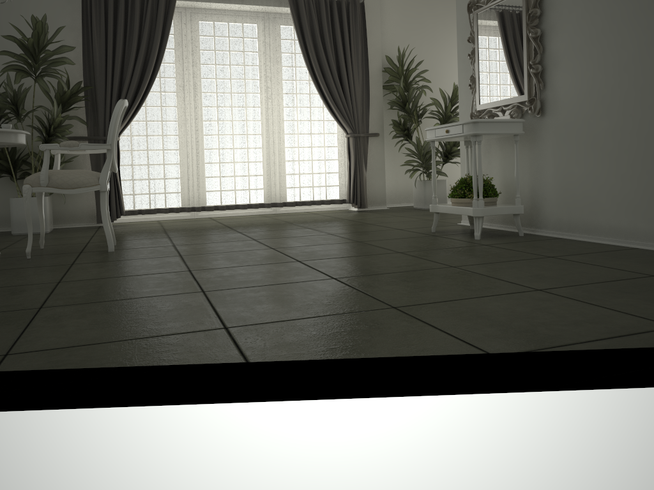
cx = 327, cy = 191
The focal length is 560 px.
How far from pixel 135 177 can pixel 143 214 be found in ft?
1.37

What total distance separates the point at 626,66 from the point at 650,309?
6.17ft

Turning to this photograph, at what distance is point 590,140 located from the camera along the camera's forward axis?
137 inches

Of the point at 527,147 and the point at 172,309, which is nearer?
the point at 172,309

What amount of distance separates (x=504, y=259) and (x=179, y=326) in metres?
1.79

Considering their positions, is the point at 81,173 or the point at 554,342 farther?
the point at 81,173

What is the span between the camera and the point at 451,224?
4.90 metres

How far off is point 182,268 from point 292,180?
12.5ft

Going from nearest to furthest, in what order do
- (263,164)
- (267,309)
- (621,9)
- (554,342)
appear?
(554,342) < (267,309) < (621,9) < (263,164)

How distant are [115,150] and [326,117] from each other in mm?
3182

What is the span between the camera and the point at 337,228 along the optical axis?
16.0ft

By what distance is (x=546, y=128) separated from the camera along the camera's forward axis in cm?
384

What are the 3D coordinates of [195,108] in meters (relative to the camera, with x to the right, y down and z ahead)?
(-1.49, -0.95, 6.38)

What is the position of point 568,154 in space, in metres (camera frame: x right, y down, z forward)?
(1.56, -0.24, 3.66)

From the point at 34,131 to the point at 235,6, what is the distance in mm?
2599

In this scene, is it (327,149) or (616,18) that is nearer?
(616,18)

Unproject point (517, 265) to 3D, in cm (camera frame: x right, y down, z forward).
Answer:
(93, 36, 274)

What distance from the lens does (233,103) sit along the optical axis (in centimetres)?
659

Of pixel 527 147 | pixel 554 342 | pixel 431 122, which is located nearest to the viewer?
pixel 554 342

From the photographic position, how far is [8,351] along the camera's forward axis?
1614mm

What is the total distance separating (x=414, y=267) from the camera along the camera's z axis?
9.15ft

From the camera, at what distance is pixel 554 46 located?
3.73 metres

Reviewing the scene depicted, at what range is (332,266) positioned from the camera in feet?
9.50
